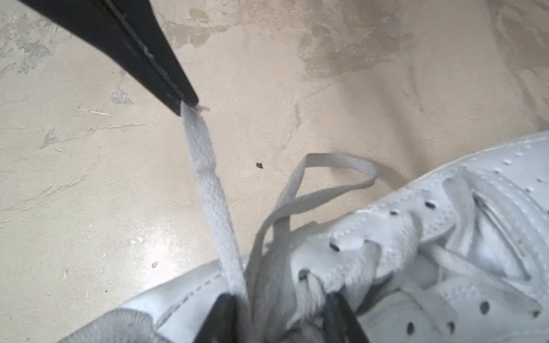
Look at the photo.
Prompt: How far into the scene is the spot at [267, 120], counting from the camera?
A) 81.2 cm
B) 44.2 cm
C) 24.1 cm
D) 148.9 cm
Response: C) 24.1 cm

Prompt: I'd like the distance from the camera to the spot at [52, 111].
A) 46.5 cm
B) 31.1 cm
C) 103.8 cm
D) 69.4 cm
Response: B) 31.1 cm

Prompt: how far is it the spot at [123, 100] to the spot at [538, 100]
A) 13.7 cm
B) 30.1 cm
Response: B) 30.1 cm

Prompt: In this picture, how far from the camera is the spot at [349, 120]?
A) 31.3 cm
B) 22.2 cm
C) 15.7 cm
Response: B) 22.2 cm

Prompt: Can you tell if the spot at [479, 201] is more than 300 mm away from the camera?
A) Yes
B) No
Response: B) No

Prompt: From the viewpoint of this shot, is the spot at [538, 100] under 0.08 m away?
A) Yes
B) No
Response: B) No

